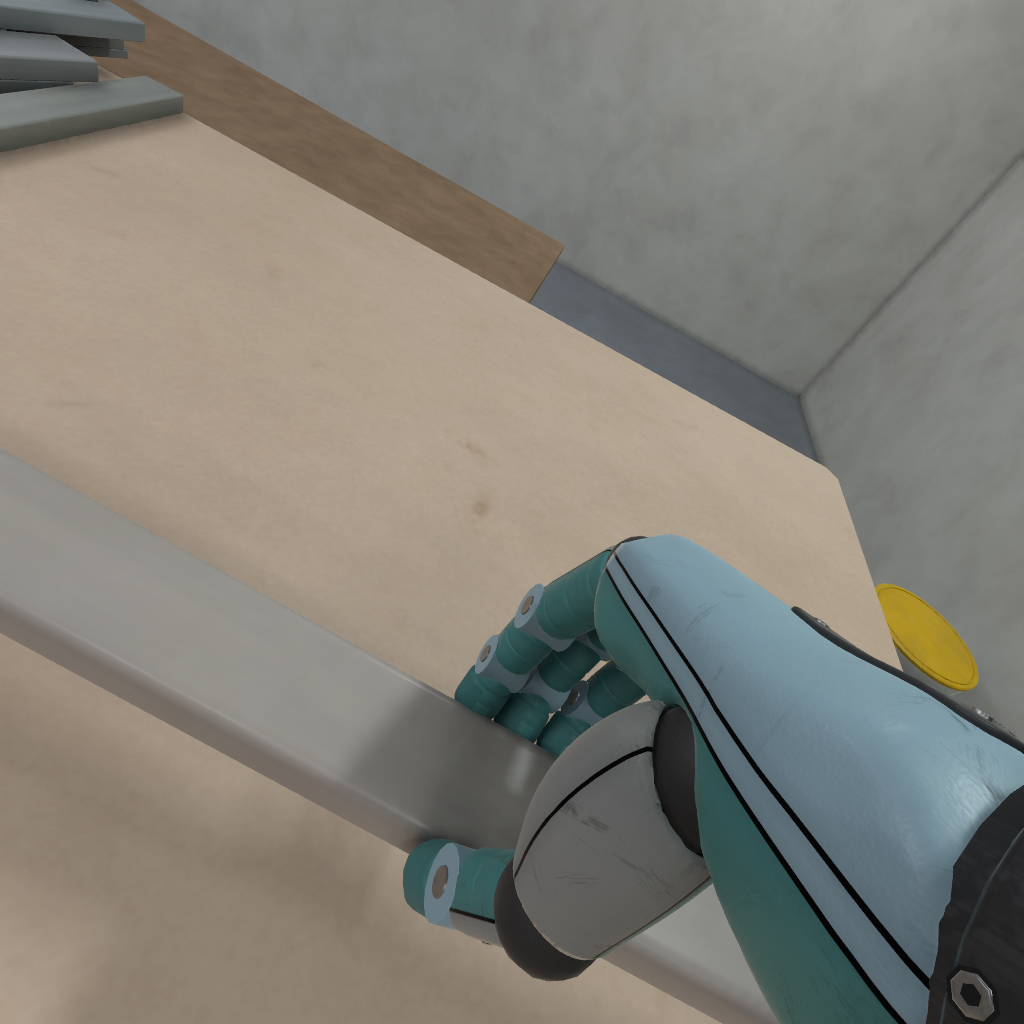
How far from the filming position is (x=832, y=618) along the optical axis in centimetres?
51.0

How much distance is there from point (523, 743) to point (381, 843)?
0.357 ft

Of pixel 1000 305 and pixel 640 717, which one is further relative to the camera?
pixel 1000 305

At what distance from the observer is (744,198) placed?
2853 millimetres

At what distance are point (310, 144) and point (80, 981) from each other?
45.79 inches

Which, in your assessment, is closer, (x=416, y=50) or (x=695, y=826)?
(x=695, y=826)

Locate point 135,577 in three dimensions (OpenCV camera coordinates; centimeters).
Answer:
(-11.2, 1.9, 17.3)

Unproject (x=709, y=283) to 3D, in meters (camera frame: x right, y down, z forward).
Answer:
(1.056, -1.222, 3.124)

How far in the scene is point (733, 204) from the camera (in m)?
2.879

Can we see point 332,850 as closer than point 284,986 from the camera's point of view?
No

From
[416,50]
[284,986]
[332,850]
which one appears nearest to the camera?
[284,986]

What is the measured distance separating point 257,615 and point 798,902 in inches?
6.35

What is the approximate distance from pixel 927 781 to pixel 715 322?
3.523m

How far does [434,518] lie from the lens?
1.289 ft

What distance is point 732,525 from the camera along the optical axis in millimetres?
545

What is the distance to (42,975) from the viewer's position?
0.611ft

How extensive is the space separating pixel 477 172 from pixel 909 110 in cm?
197.1

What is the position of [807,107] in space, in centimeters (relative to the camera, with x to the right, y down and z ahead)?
(131.1, -179.4, 259.0)

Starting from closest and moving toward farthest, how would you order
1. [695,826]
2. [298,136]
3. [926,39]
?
[695,826]
[298,136]
[926,39]

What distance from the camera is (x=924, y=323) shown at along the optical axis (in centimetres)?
259.9

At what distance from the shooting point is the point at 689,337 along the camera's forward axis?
330.3 centimetres

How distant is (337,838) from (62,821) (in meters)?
0.099

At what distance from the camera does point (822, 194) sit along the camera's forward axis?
277.0 cm
